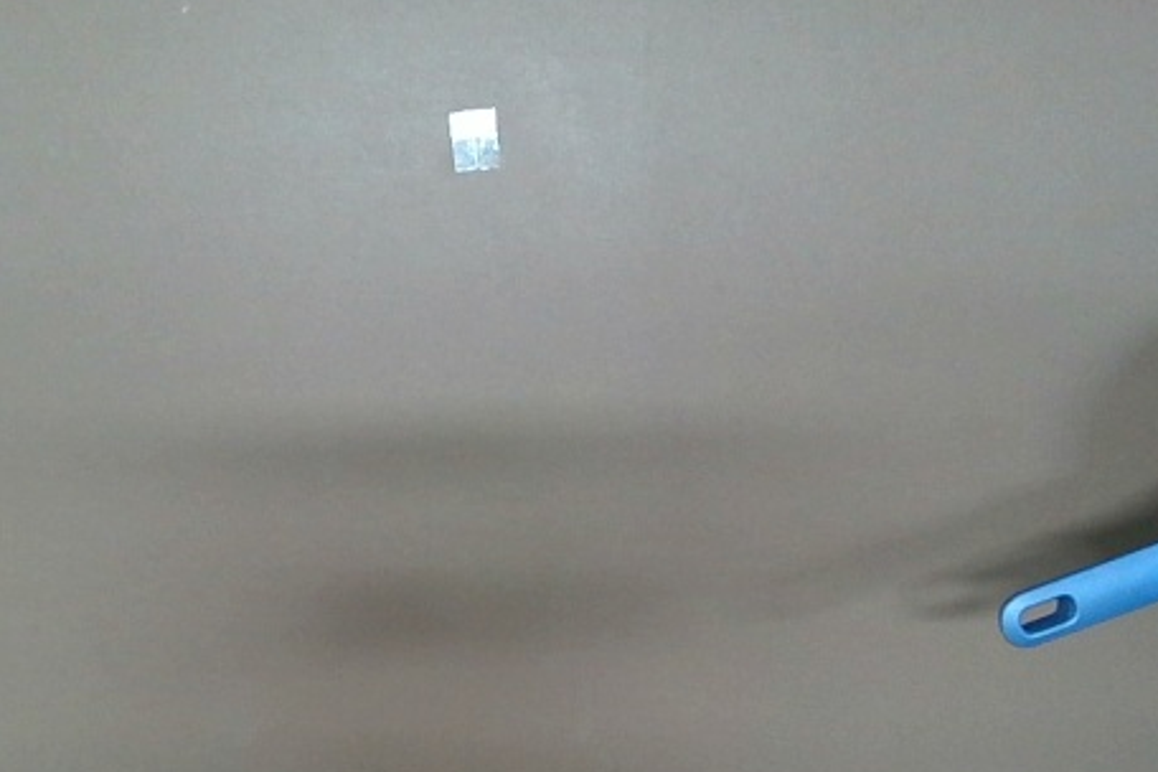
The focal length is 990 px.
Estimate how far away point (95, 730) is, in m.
0.600
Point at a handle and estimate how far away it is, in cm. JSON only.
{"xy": [1146, 590], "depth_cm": 48.0}
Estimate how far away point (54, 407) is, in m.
0.551
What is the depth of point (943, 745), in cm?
60.2
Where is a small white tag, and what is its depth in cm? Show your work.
Position in the image: (473, 138)
Edge pixels: (471, 109), (477, 172)
Apparent size = √((477 - 471)² + (172 - 109)²) = 63 px
True size ≈ 3.2 cm
Distance from the camera = focal length · true size / apparent size = 990 · 3.2 / 63 = 50.3 cm
